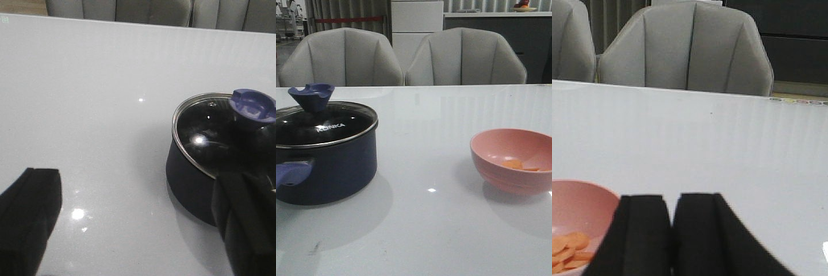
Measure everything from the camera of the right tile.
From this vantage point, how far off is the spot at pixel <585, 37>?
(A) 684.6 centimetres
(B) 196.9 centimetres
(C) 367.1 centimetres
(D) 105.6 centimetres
(D) 105.6 centimetres
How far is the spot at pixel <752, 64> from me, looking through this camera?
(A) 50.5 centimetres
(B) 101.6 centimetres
(B) 101.6 centimetres
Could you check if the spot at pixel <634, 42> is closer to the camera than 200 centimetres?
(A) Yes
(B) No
(A) Yes
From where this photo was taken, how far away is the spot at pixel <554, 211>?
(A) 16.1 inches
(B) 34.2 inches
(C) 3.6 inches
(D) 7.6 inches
(A) 16.1 inches
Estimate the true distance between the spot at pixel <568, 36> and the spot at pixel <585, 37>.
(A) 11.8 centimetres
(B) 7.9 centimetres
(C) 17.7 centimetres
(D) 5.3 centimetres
(D) 5.3 centimetres
